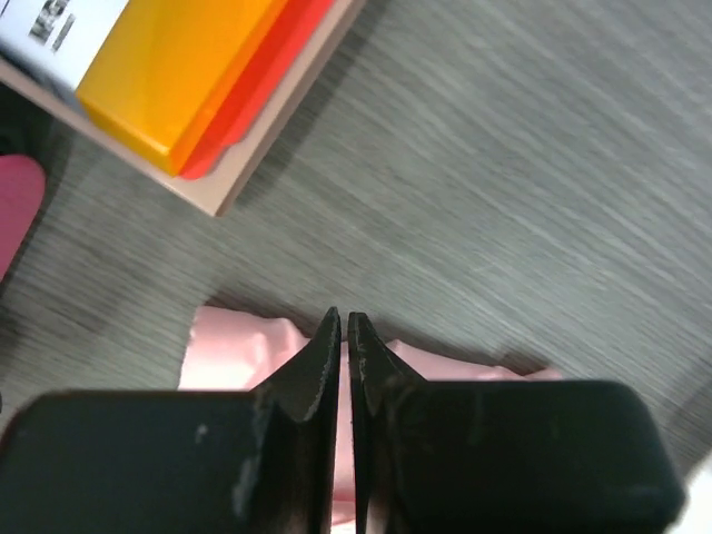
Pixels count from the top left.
How far from the camera would you say the spot at (392, 20) is?
=> 14 centimetres
How far from the camera would you say the spot at (563, 229) is?
=> 17 centimetres
How far from the camera would you say the spot at (235, 80) is?
=> 11 centimetres
